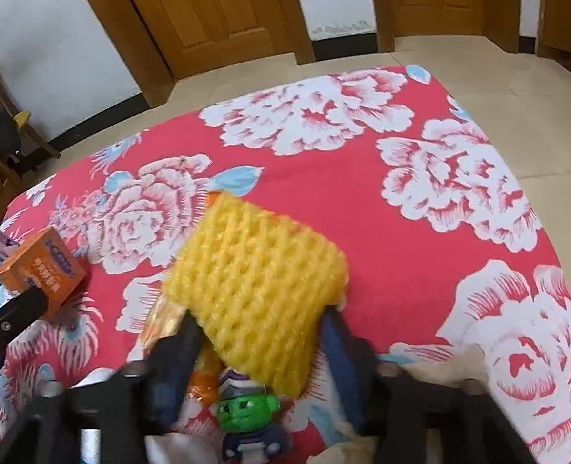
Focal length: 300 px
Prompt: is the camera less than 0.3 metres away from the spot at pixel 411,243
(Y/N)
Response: Y

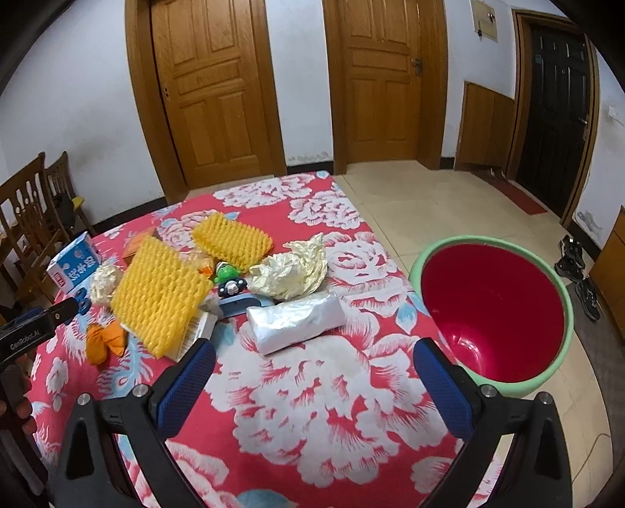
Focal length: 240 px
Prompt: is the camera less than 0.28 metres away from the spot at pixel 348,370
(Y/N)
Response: Y

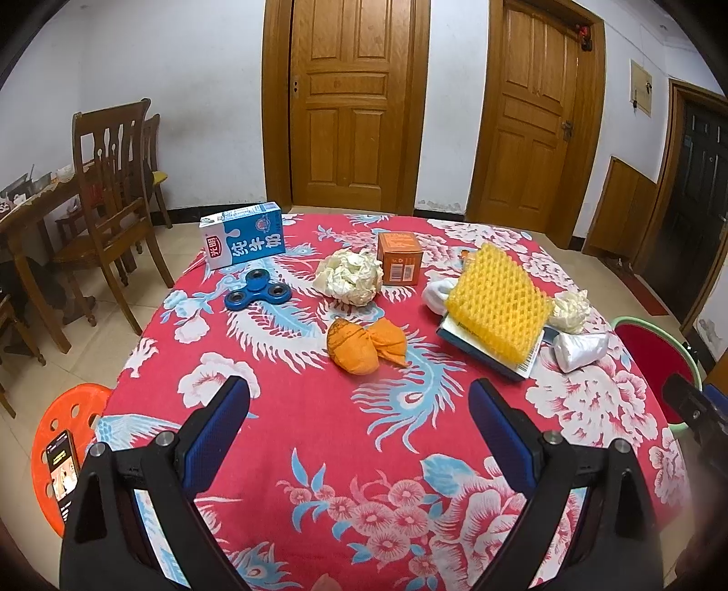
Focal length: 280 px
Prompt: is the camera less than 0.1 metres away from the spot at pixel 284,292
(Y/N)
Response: N

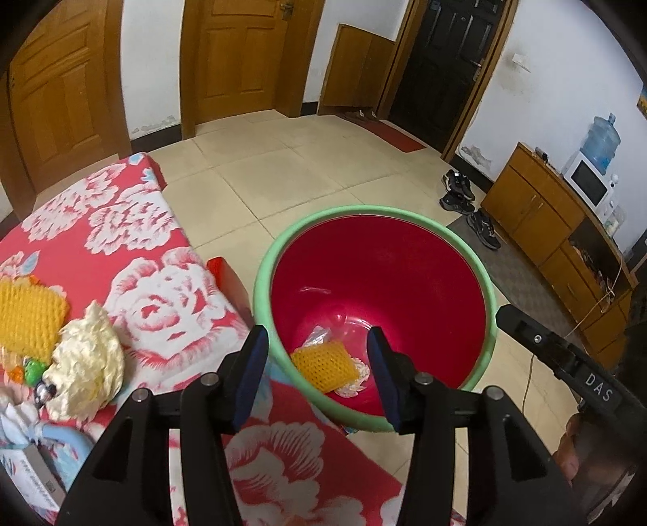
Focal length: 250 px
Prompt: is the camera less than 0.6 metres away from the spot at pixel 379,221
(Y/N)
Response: Y

